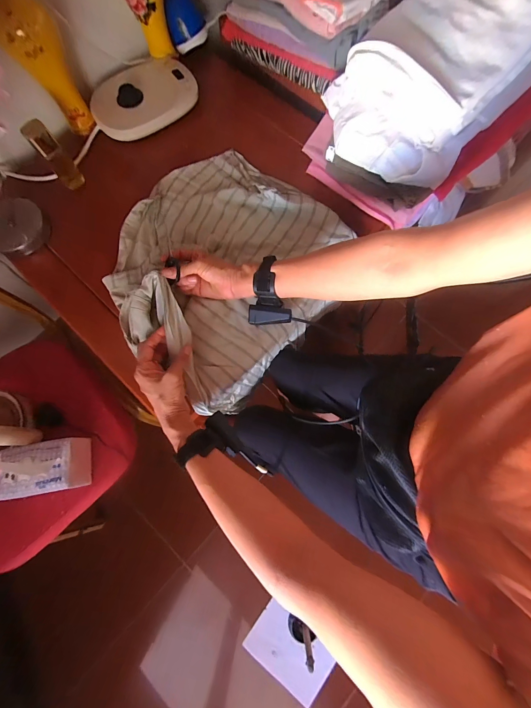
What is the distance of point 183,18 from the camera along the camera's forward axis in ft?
2.001

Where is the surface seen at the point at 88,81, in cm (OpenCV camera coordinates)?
(-34.3, -52.8, 57.0)

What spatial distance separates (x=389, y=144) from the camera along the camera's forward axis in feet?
1.495

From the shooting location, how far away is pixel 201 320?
509mm

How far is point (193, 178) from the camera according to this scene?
588mm

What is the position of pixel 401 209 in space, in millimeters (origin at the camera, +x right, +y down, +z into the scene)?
(240, -254, 515)

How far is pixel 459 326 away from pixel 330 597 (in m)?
0.498

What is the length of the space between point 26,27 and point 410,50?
23.08 inches

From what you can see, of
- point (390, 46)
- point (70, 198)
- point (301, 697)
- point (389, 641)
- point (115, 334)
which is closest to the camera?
point (389, 641)

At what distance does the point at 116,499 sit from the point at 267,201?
1.046m

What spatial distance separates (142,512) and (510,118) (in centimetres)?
135.6

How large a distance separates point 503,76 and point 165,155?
568mm

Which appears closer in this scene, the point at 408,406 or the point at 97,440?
the point at 408,406

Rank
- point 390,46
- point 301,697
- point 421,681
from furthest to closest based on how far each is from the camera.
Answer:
1. point 301,697
2. point 390,46
3. point 421,681

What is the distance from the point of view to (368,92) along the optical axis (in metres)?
0.426

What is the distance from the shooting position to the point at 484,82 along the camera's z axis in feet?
1.251

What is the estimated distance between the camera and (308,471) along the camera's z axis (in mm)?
517

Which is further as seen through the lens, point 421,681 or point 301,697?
point 301,697

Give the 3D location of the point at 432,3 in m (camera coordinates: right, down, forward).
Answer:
(0.239, -0.500, 0.419)

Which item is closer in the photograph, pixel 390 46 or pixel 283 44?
pixel 390 46

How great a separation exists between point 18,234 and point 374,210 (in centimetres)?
66.8

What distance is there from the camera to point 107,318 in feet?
1.780

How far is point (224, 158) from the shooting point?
0.590 meters
